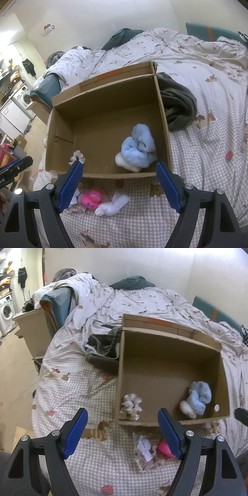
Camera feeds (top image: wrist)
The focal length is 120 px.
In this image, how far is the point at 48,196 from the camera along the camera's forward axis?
0.056 meters

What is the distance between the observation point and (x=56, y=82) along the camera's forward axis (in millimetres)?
670

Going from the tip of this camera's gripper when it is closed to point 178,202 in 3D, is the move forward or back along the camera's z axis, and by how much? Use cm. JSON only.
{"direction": "back", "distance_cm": 6.7}

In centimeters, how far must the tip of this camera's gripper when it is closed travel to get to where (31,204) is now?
10.1

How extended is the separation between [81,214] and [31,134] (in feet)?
7.696

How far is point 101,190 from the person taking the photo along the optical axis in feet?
0.775

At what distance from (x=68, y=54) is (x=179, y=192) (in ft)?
4.236

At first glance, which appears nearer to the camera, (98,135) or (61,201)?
(61,201)

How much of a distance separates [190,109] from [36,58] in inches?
156.38

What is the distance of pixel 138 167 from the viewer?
0.770ft

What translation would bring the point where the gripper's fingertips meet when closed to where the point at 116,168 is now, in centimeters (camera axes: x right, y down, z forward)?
(-1.5, 6.3, 14.5)

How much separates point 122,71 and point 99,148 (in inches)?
10.72

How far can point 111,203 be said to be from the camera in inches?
7.64

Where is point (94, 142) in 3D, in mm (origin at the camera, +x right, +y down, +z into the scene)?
(-83, 54, 325)

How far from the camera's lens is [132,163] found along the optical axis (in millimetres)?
229

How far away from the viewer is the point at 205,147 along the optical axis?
0.226 m

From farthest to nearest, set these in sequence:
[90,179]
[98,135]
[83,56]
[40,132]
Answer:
1. [40,132]
2. [83,56]
3. [98,135]
4. [90,179]

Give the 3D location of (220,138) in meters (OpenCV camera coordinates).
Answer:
(0.231, 0.029, 0.208)

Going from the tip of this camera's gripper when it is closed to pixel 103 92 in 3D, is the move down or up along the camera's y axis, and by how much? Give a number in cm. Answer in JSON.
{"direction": "up", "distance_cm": 11.8}

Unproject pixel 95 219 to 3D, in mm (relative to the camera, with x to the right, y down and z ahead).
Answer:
(-60, 200, 181)

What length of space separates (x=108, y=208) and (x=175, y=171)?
15.5cm

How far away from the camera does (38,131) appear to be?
5.742 ft

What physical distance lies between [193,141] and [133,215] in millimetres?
217

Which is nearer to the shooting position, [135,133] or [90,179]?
[135,133]

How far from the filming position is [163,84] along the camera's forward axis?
0.305m

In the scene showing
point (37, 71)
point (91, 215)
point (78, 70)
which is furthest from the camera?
point (37, 71)

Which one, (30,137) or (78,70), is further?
(30,137)
